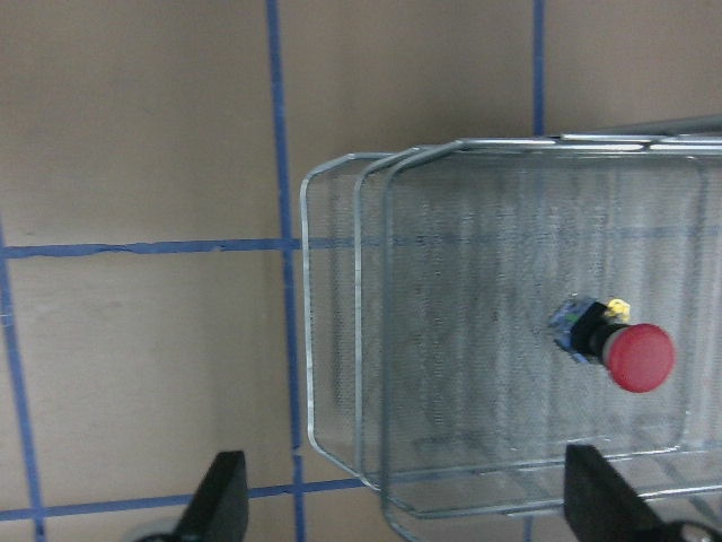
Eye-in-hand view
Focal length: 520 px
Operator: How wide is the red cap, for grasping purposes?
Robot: ~37 millimeters.
